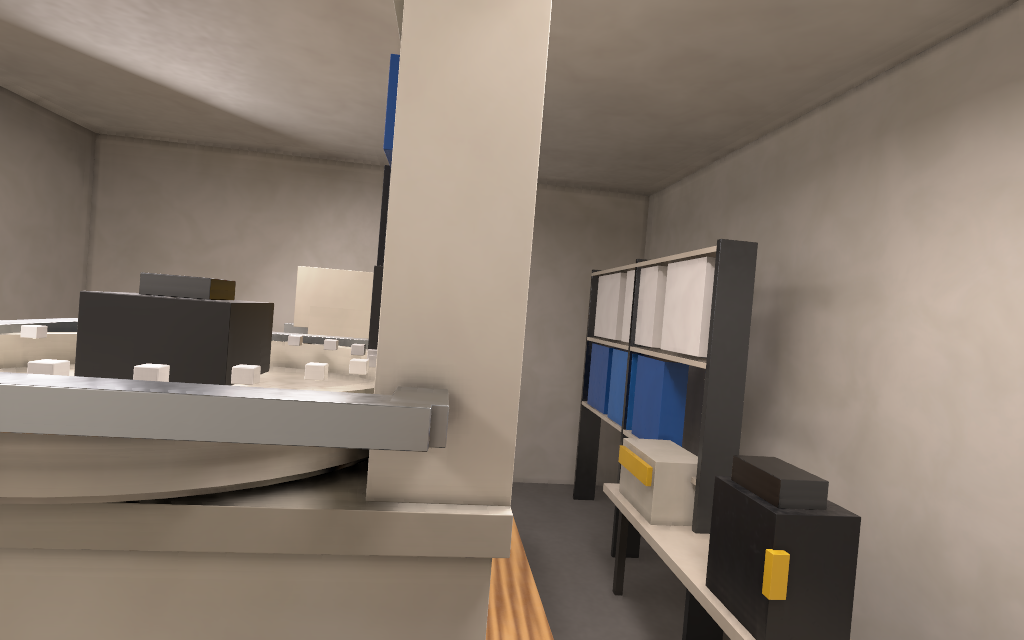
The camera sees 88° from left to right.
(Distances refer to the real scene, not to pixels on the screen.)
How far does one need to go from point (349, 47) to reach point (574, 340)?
11.251ft

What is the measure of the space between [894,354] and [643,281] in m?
1.64

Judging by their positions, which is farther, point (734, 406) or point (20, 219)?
point (20, 219)

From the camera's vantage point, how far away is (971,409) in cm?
200.3

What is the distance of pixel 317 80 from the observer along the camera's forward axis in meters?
3.20

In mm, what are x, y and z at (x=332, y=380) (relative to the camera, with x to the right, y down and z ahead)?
(-460, 155, 1362)

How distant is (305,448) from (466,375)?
248mm

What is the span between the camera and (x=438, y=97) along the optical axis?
0.72 metres

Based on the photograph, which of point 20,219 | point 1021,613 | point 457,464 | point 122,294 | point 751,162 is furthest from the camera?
point 20,219

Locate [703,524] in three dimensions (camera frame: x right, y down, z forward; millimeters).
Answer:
(969, 1034, 2691)

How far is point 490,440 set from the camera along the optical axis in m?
0.74

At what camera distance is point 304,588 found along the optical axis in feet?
2.35

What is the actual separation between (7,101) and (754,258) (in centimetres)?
512.5

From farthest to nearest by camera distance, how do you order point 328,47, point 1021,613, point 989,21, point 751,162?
1. point 751,162
2. point 328,47
3. point 989,21
4. point 1021,613

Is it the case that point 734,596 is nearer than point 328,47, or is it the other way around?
point 734,596

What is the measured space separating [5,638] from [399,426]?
0.59 meters

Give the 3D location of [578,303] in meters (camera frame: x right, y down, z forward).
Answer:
(0.673, -0.167, 5.383)

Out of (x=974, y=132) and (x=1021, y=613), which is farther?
(x=974, y=132)

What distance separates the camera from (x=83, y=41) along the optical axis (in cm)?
292.7

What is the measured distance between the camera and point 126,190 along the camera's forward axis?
4820 millimetres

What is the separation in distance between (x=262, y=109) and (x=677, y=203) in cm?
342.9

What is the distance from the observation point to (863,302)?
255.9 cm

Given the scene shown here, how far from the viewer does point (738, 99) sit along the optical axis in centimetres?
298.5
